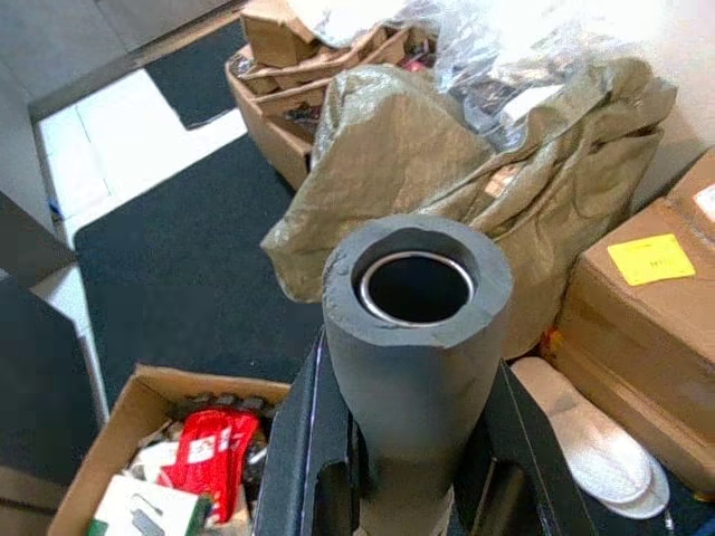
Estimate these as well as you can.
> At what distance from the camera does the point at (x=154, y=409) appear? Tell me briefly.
86.1 centimeters.
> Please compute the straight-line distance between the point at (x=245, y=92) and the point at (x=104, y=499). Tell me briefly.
91.8 centimeters
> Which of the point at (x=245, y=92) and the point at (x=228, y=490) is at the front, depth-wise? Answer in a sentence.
The point at (x=228, y=490) is nearer the lens.
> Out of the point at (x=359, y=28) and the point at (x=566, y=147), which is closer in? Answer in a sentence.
The point at (x=566, y=147) is nearer the lens.
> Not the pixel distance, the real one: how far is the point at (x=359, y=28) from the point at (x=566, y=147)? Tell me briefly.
Around 49.0 centimeters, point to point.
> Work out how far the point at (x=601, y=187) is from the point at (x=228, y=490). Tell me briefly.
~72.6 centimeters
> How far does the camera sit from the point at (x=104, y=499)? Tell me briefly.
Somewhere near 74.8 centimeters.
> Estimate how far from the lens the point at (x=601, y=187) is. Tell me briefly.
Depth: 66.7 centimeters.
